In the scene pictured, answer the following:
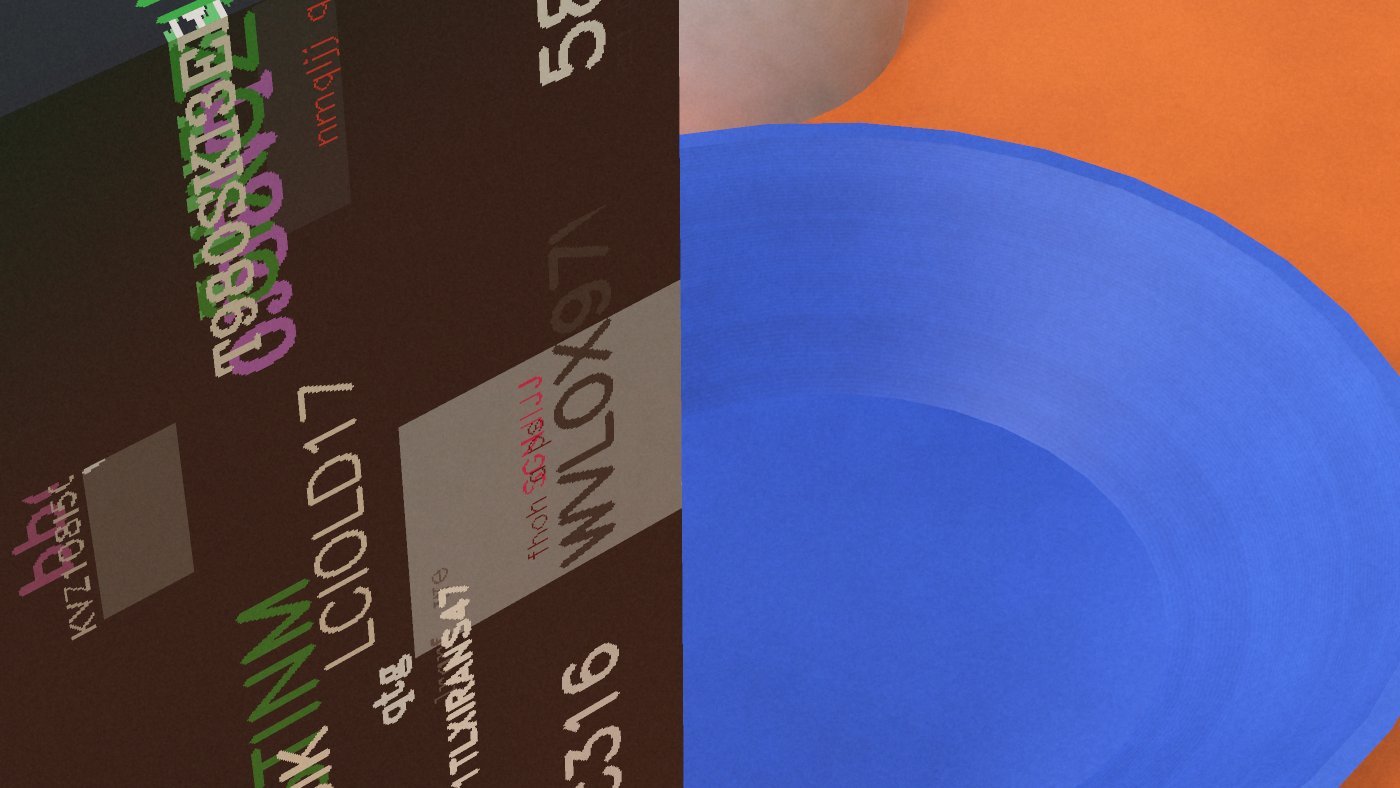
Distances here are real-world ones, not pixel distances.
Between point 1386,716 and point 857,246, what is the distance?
0.110 meters

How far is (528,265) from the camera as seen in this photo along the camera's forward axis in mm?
259

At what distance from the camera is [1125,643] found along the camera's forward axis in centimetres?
45.2

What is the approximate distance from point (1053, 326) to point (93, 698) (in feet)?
0.820

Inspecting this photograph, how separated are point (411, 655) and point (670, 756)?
3.6 cm

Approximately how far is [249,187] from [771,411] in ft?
0.822

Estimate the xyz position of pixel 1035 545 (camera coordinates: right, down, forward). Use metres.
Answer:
(0.042, 0.019, 0.465)

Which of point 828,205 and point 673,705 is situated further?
point 828,205

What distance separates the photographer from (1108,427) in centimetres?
47.7

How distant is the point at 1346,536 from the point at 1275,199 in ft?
0.296

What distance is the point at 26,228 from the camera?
226mm

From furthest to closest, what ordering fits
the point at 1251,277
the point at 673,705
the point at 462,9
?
the point at 1251,277
the point at 673,705
the point at 462,9

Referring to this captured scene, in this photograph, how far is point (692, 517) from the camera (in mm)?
469

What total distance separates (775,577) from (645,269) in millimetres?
196

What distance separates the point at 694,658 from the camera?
450mm

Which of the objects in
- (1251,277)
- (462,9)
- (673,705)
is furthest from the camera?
(1251,277)

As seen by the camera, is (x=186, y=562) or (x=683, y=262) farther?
(x=683, y=262)

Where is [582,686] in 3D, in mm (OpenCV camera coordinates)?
(-9, 23, 289)

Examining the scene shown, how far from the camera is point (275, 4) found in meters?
0.230

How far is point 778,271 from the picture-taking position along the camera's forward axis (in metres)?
0.492

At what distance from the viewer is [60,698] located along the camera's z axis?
25.0 cm

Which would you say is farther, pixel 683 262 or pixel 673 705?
pixel 683 262

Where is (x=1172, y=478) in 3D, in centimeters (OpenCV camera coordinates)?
(5.9, 1.1, 46.9)
